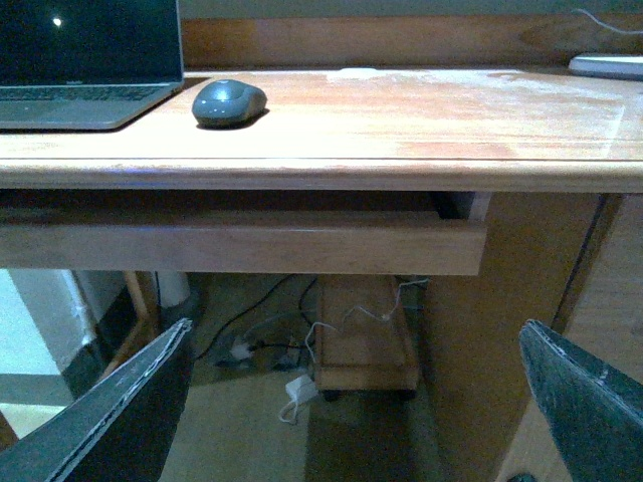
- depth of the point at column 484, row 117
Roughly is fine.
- roughly 41cm
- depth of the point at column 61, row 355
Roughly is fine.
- roughly 95cm
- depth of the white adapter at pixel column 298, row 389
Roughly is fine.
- roughly 109cm
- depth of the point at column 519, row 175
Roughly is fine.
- roughly 30cm
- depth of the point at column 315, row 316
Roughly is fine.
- roughly 133cm
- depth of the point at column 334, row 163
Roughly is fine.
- roughly 31cm
